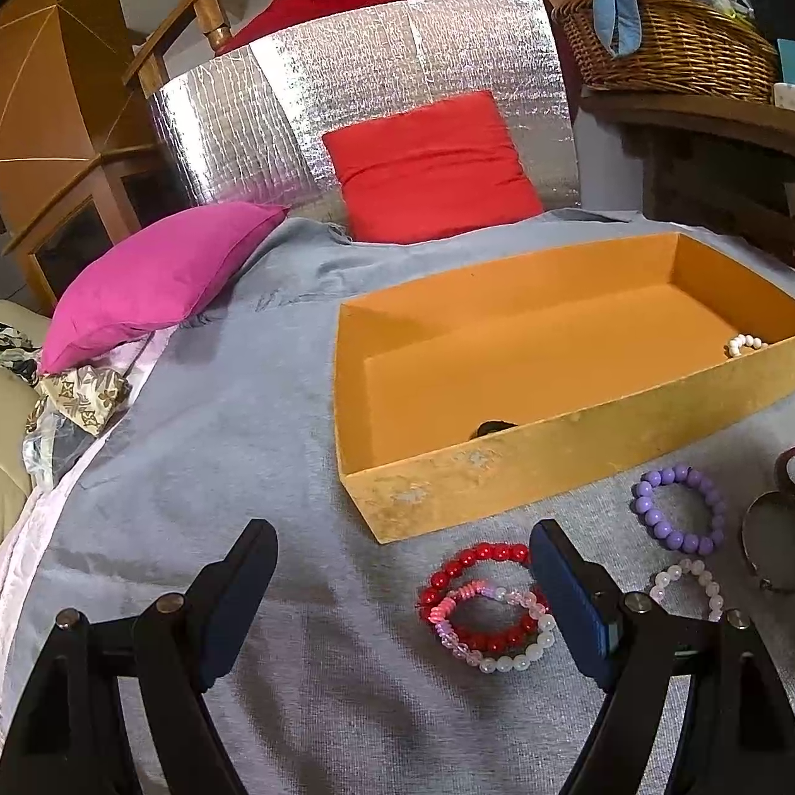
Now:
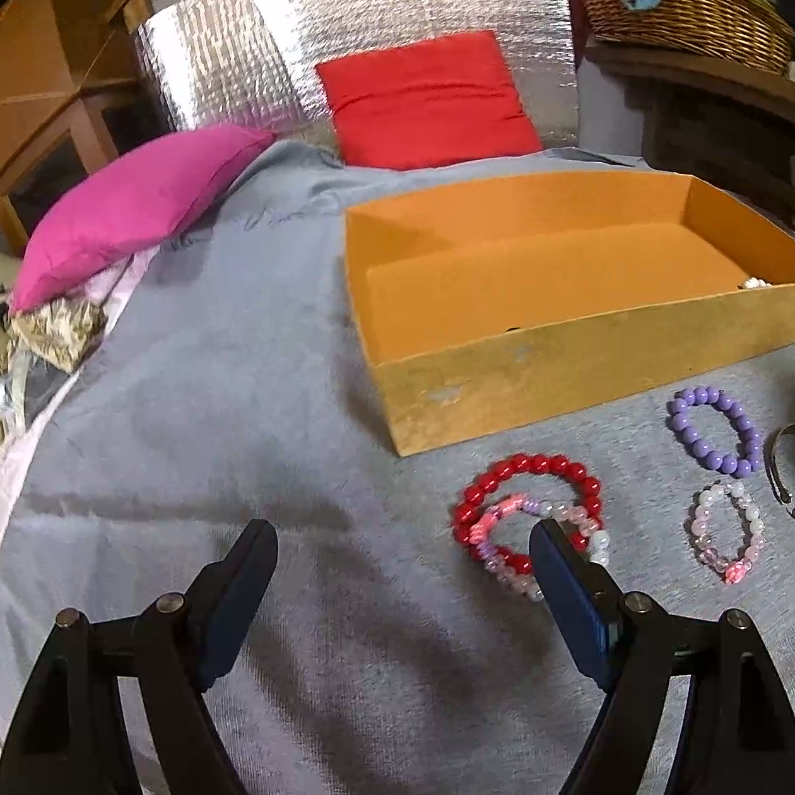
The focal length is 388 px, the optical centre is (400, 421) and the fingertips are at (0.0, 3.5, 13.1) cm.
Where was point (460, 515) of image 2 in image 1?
[426, 598]
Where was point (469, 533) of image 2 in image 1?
[430, 614]
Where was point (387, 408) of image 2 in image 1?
[361, 508]
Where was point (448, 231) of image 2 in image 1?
[440, 320]
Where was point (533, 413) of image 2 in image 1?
[500, 504]
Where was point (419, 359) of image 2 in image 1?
[383, 470]
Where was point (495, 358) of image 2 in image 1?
[453, 465]
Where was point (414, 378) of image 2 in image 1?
[381, 485]
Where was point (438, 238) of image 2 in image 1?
[430, 326]
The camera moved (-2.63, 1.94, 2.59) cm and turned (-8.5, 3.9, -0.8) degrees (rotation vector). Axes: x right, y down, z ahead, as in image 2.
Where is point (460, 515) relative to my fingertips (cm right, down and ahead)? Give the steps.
Match in image 1: (426, 598)
Lens distortion: small
Without the rotation = (426, 598) rotated by (8.5, -3.9, 0.8) degrees = (397, 532)
Shift in x = 397 - 460 = -63 px
Pixels from centre = 397 - 400 = -3 px
Depth = (focal length * move right - pixels from centre * move ahead) / shift = (388 * (-2.63) - (-3) * 2.59) / (-63) = (-1020.44 - (-7.77)) / (-63) = -1012.67 / (-63) = 16.1 cm
Right of the camera ~ 2.6 cm
Down from the camera ~ 4.0 cm
Offset = (right, down, depth) - fingertips = (2.6, 4.0, 16.1) - (0.0, 3.5, 13.1) = (2.6, 0.5, 3.0) cm
Is that point where the fingertips would close? no
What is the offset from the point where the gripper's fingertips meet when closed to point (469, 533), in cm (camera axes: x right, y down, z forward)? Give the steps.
Match in image 1: (430, 614)
Lens distortion: significant, but it mostly cancels in the depth
Without the rotation = (430, 614) rotated by (8.5, -3.9, 0.8) degrees = (400, 546)
Shift in x = 400 - 469 = -69 px
Pixels from centre = 400 - 400 = 0 px
Depth = (focal length * move right - pixels from centre * move ahead) / shift = (388 * (-2.63) - 0 * 2.59) / (-69) = (-1020.44 - 0) / (-69) = -1020.44 / (-69) = 14.8 cm
Right of the camera ~ 2.8 cm
Down from the camera ~ 4.5 cm
Offset = (right, down, depth) - fingertips = (2.8, 4.5, 14.8) - (0.0, 3.5, 13.1) = (2.8, 1.0, 1.7) cm
Is that point where the fingertips would close? maybe
